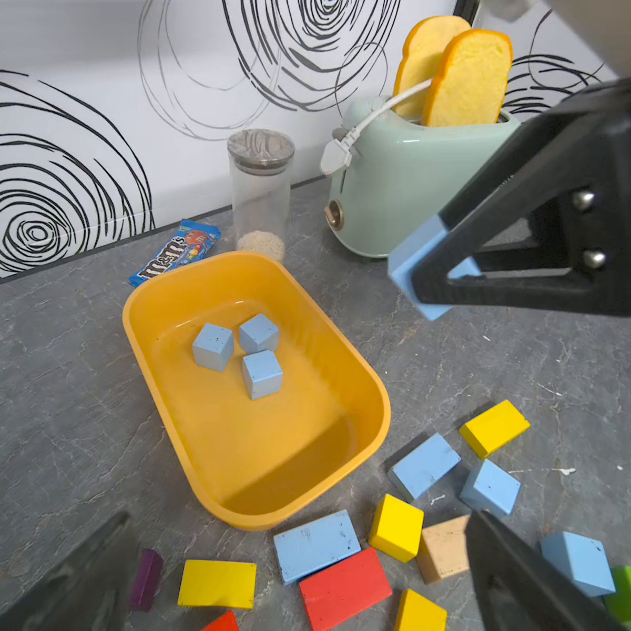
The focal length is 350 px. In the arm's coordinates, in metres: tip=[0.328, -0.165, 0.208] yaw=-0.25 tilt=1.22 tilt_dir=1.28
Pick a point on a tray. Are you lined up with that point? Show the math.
Tray: pixel (278, 454)
Spot straight below the gripper: (269, 609)
Gap right in the image ≈ 0.002 m
Gap up in the image ≈ 0.103 m
Image right, in the arm's axes = (cos(yaw), sin(yaw)) = (cos(-0.25), sin(-0.25)) = (0.969, -0.247)
Image up, in the arm's axes = (-sin(yaw), cos(yaw)) = (0.247, 0.969)
Move = gap right × image right + gap up × image up = 0.002 × (0.969, -0.247) + 0.103 × (0.247, 0.969) = (0.027, 0.099) m
Target = tip + move = (0.328, -0.165) + (0.027, 0.099) = (0.355, -0.066) m
Length of the move = √(0.027² + 0.099²) = 0.103 m
Lined up (within 0.02 m)? 0.103 ≥ 0.02, so no
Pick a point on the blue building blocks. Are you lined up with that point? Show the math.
Blue building blocks: pixel (262, 374)
Spot straight below the gripper: (269, 609)
Gap right in the image ≈ -0.017 m
Gap up in the image ≈ 0.160 m
Image right, in the arm's axes = (cos(yaw), sin(yaw)) = (cos(-0.25), sin(-0.25)) = (0.969, -0.247)
Image up, in the arm's axes = (-sin(yaw), cos(yaw)) = (0.247, 0.969)
Move = gap right × image right + gap up × image up = -0.017 × (0.969, -0.247) + 0.160 × (0.247, 0.969) = (0.023, 0.159) m
Target = tip + move = (0.328, -0.165) + (0.023, 0.159) = (0.351, -0.006) m
Length of the move = √(0.023² + 0.159²) = 0.161 m
Lined up (within 0.02 m)? 0.161 ≥ 0.02, so no
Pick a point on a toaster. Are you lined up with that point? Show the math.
Toaster: pixel (399, 185)
Spot straight below the gripper: (269, 609)
Gap right in the image ≈ 0.127 m
Gap up in the image ≈ 0.359 m
Image right, in the arm's axes = (cos(yaw), sin(yaw)) = (cos(-0.25), sin(-0.25)) = (0.969, -0.247)
Image up, in the arm's axes = (-sin(yaw), cos(yaw)) = (0.247, 0.969)
Move = gap right × image right + gap up × image up = 0.127 × (0.969, -0.247) + 0.359 × (0.247, 0.969) = (0.212, 0.317) m
Target = tip + move = (0.328, -0.165) + (0.212, 0.317) = (0.540, 0.152) m
Length of the move = √(0.212² + 0.317²) = 0.381 m
Lined up (within 0.02 m)? 0.381 ≥ 0.02, so no
